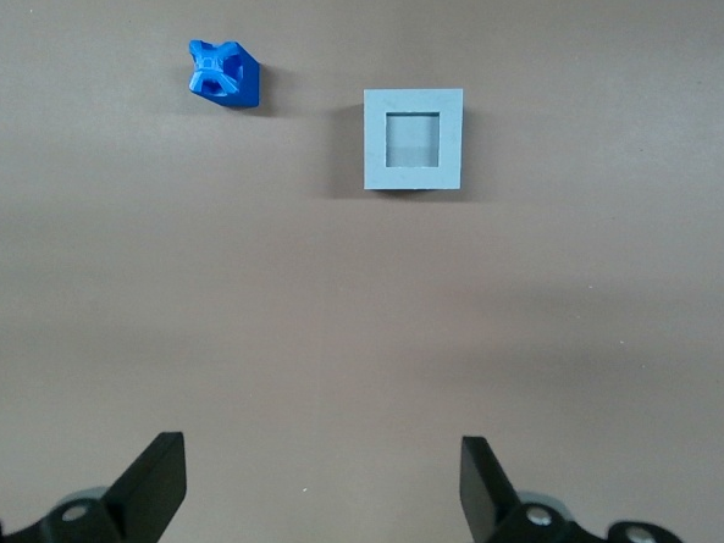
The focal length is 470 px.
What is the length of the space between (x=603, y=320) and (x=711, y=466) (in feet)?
0.799

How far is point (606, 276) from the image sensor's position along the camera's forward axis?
53.8cm

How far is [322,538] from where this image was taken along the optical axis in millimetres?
609

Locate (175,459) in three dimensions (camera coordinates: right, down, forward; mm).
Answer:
(-53, 53, 131)

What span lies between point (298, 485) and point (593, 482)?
37.3cm

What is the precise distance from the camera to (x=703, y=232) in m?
0.527

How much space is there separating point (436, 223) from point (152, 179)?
0.321 m

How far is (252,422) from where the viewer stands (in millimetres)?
578

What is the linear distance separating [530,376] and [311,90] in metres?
0.413

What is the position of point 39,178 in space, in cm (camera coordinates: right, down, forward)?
(-36.1, -10.4, 52.2)

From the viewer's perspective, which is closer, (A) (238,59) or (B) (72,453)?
(A) (238,59)

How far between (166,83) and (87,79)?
8.6 centimetres

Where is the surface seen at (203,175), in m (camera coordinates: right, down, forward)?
(-0.176, -0.107, 0.520)

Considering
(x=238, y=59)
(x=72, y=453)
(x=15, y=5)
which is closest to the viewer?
(x=238, y=59)

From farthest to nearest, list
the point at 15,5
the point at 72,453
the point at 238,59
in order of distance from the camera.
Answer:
1. the point at 72,453
2. the point at 15,5
3. the point at 238,59

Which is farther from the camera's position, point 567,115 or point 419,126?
point 567,115

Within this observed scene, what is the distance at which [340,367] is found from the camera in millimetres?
562

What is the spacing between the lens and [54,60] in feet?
1.631

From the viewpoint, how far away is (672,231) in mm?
527

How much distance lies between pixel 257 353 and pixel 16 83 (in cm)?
39.4

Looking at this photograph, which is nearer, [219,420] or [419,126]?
[419,126]

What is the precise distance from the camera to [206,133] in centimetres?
51.1

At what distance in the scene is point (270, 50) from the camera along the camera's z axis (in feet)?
1.620
